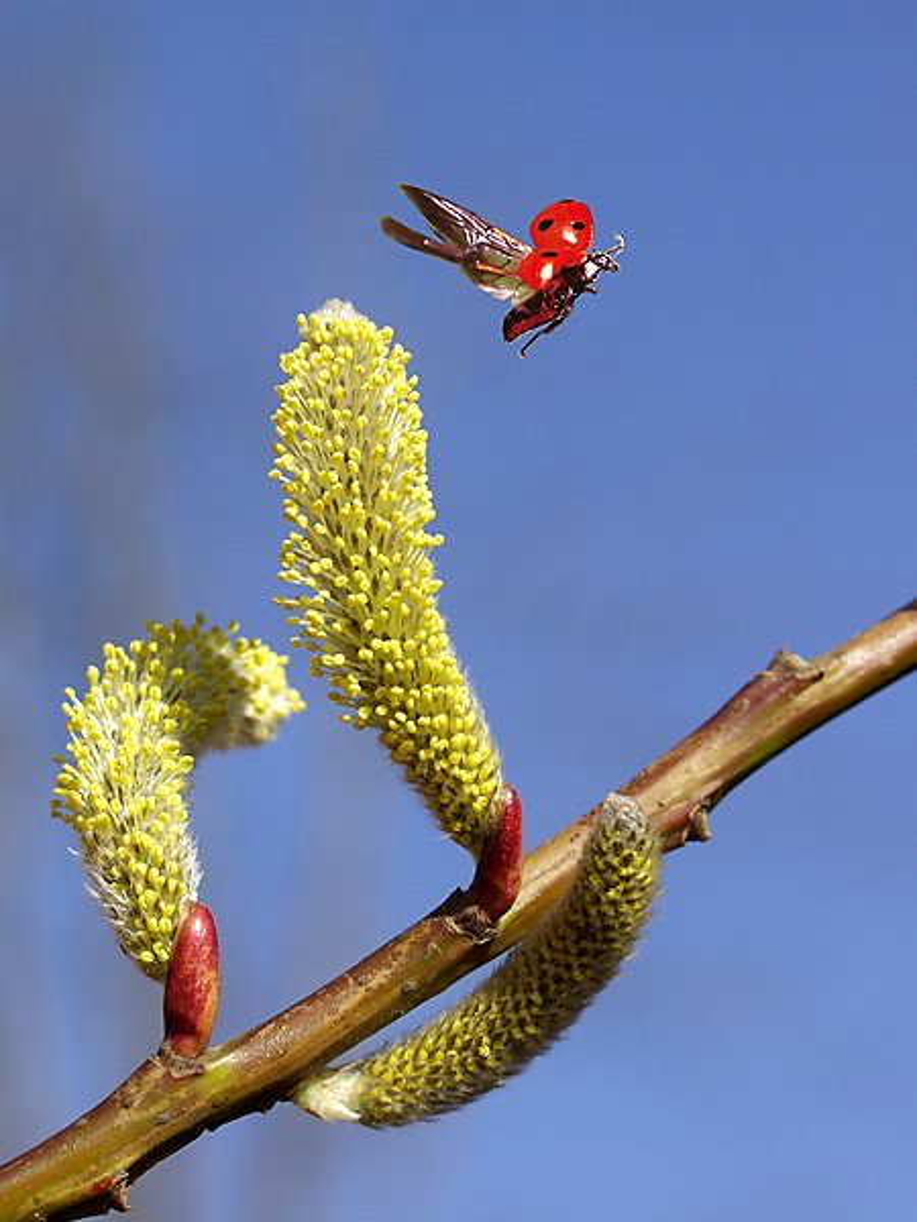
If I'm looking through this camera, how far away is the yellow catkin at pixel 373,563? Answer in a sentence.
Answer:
That's 150 millimetres.
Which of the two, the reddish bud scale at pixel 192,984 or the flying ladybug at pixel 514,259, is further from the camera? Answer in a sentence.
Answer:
I'd go with the reddish bud scale.
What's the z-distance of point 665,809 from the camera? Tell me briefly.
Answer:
Approximately 146 millimetres.
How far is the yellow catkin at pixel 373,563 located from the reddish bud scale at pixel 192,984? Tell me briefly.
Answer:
32 millimetres
